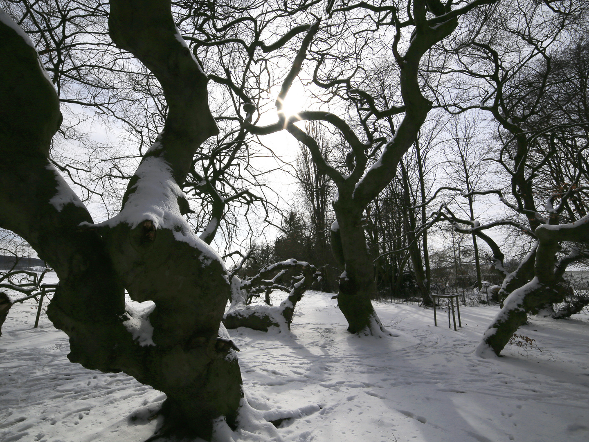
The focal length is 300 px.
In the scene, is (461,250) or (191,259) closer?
(191,259)

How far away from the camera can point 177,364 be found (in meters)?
2.29

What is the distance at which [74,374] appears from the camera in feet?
14.0

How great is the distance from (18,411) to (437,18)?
820 cm

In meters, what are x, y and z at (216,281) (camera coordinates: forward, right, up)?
(2.25, -0.59, -0.46)

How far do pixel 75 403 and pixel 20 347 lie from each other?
3.93 metres

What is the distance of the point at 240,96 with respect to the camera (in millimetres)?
5657

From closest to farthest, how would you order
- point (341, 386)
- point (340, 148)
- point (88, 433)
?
point (88, 433), point (341, 386), point (340, 148)

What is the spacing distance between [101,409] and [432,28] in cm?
729

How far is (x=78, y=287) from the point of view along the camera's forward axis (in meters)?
1.99

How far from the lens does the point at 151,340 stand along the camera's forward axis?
228 centimetres

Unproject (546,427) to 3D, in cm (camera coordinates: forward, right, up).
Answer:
(281, 228, -187)

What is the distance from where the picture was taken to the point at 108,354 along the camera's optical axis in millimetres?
2079

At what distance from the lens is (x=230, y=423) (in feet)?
8.56

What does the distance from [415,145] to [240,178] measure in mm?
12156

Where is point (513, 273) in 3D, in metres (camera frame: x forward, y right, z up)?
(7.72, 5.48, -1.31)

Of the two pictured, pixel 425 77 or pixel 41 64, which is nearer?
pixel 41 64

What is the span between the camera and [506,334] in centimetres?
496

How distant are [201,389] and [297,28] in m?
5.44

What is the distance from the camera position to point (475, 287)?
16594mm

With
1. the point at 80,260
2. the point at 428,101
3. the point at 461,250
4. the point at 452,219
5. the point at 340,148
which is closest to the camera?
the point at 80,260

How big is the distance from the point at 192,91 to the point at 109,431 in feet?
10.0

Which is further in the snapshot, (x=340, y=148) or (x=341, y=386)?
(x=340, y=148)
